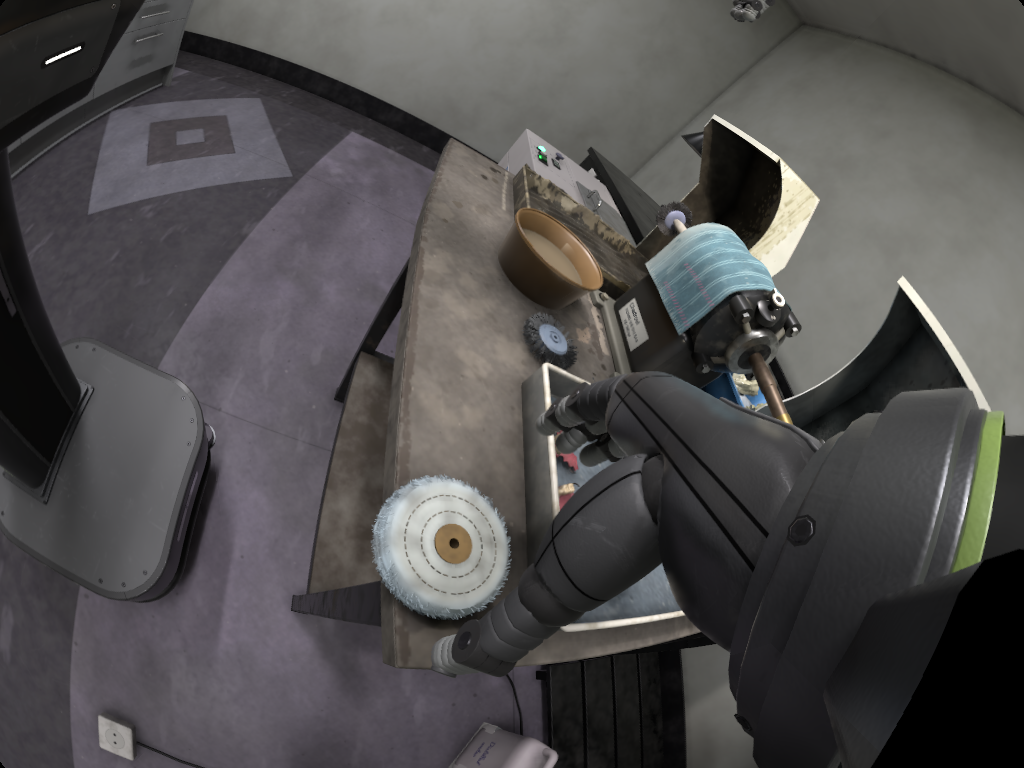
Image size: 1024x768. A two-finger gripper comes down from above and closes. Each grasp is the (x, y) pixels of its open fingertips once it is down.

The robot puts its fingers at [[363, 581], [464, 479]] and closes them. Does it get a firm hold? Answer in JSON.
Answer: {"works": true}

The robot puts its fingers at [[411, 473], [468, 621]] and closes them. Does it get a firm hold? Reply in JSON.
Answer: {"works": true}

